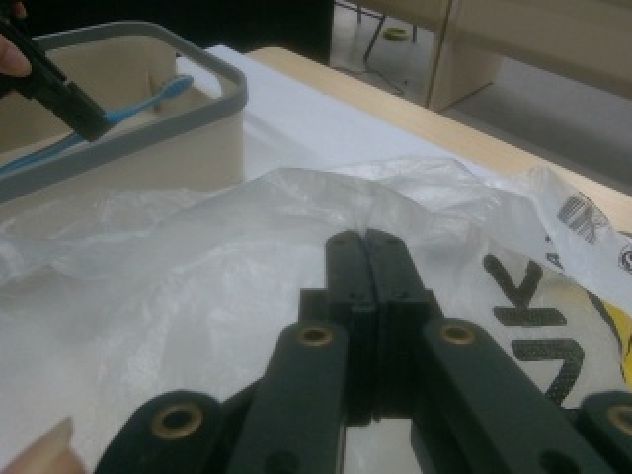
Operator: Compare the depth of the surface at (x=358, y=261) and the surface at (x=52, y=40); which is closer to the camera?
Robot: surface at (x=358, y=261)
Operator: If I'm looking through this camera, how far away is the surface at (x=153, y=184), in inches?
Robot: 12.2
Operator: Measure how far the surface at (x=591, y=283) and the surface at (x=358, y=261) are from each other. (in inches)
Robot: 8.6
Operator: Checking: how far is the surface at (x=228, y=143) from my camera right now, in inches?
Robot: 13.4
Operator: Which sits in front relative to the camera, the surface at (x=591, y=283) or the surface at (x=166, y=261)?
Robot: surface at (x=591, y=283)
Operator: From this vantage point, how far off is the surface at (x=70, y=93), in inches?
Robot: 12.4
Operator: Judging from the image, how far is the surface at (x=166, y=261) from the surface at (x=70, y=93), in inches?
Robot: 5.7
